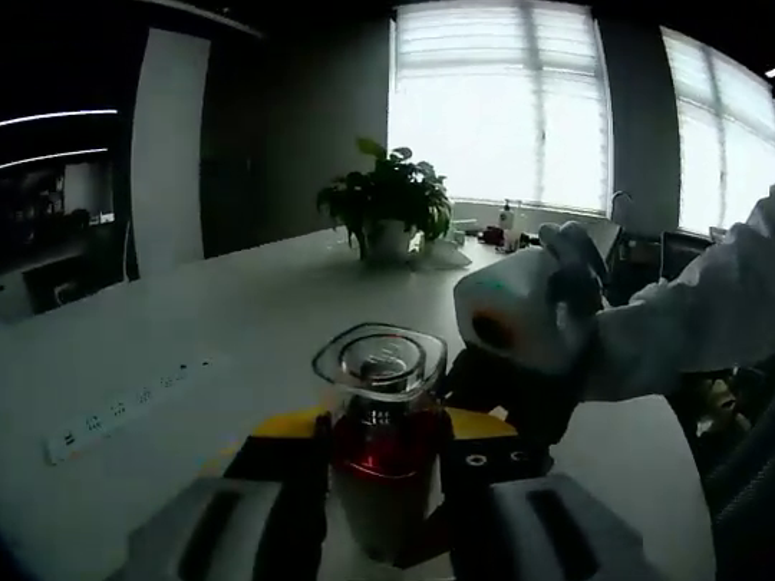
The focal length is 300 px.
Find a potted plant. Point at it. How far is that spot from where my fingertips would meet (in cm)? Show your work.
Where the fingertips would meet: pixel (379, 389), depth ≈ 12.4 cm
Potted plant: pixel (393, 201), depth ≈ 79.5 cm
Ahead = object depth - fingertip depth = 79.5 - 12.4 = 67.1 cm
Right of the fingertips ≈ 2.5 cm
Down from the fingertips ≈ -24.0 cm
Total distance = √(ahead² + right² + down²) = √(67.1² + 2.5² + (-24.0)²) = 71.3 cm
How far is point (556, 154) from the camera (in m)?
1.850
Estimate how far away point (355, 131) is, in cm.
233.9
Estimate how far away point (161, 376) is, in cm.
29.3
